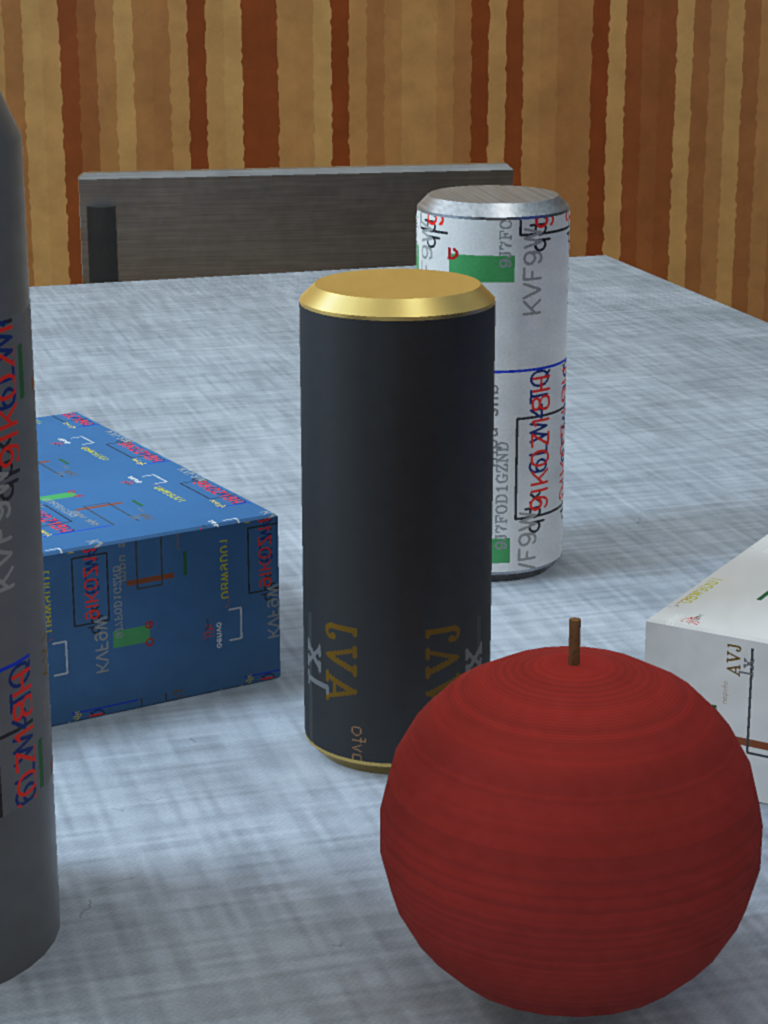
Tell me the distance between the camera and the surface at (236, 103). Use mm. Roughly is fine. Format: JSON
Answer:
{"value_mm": 3702}
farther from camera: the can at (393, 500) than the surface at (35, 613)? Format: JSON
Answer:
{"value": true}
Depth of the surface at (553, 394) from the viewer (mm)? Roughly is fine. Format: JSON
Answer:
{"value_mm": 738}
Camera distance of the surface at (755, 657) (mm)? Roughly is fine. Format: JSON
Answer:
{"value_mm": 560}
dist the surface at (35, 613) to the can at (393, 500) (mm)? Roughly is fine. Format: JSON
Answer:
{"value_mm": 124}
